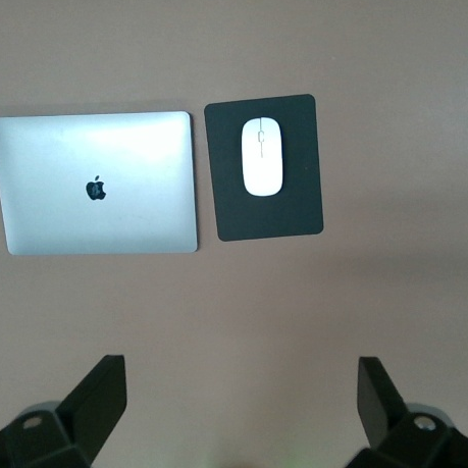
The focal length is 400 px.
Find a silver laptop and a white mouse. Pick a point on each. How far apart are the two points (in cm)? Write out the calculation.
Silver laptop: pixel (92, 183), depth ~ 59.8 cm
White mouse: pixel (261, 132), depth ~ 57.1 cm
Difference across the image ~ 26.7 cm
Depth difference = 59.8 - 57.1 = 2.7 cm
Total distance = sqrt(difference across the image**2 + depth difference**2) = sqrt(26.7**2 + 2.7**2) = 26.8 cm
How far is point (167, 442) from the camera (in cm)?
68.3
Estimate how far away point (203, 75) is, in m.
0.57
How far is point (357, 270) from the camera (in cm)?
62.0
